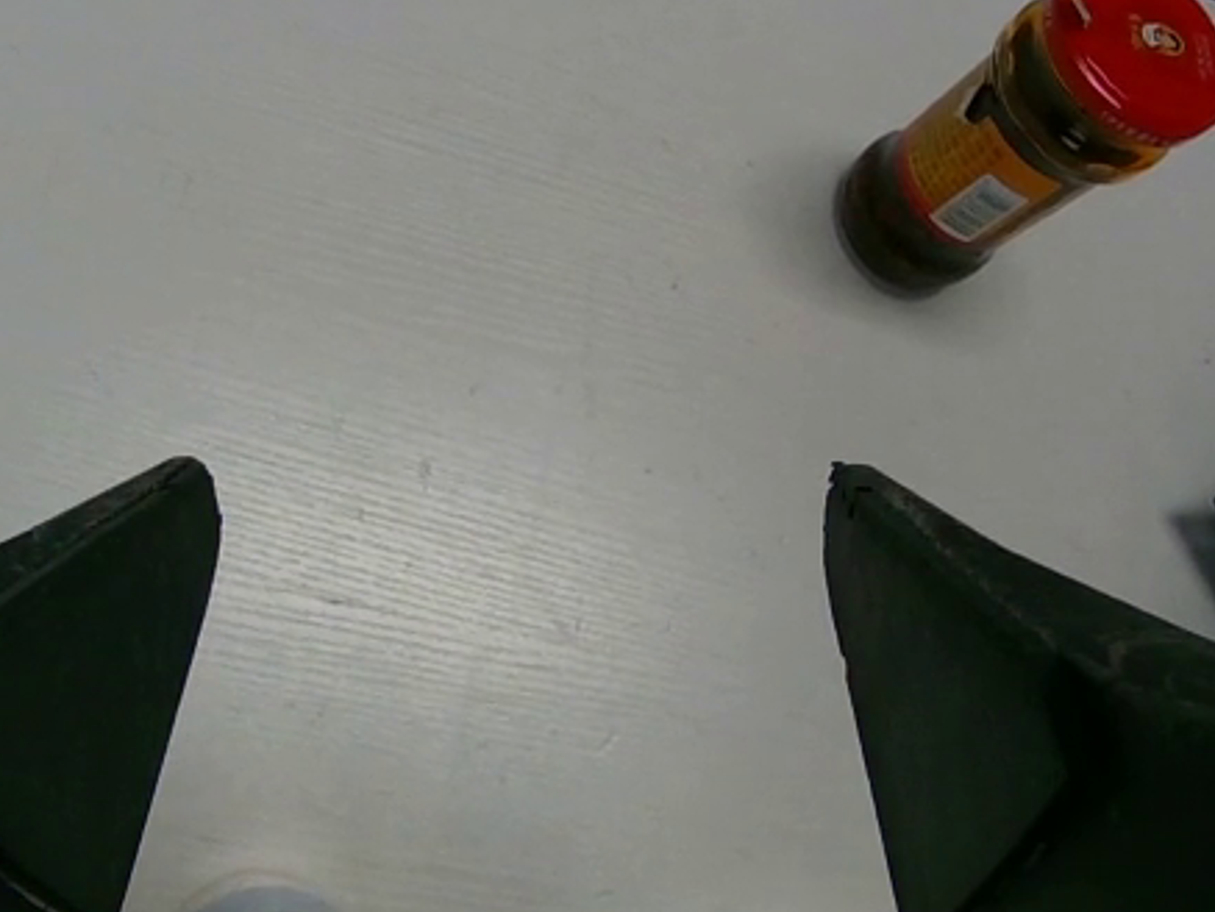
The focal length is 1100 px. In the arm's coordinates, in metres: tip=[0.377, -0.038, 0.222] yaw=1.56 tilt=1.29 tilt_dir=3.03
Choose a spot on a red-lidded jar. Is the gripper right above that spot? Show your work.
Red-lidded jar: at (1105, 76)
Spot straight below the gripper: (319, 663)
Offset right in the image ≈ 0.198 m
Offset up in the image ≈ 0.159 m
Image right, in the arm's axes = (cos(yaw), sin(yaw)) = (cos(1.56), sin(1.56)) = (0.011, 1.000)
Image up, in the arm's axes = (-sin(yaw), cos(yaw)) = (-1.000, 0.011)
Move = offset right × image right + offset up × image up = 0.198 × (0.011, 1.000) + 0.159 × (-1.000, 0.011) = (-0.157, 0.200) m
Target = tip + move = (0.377, -0.038) + (-0.157, 0.200) = (0.220, 0.162) m
Length of the move = √((-0.157)² + 0.200²) = 0.254 m
Lined up (within 0.02 m)? 0.254 ≥ 0.02, so no
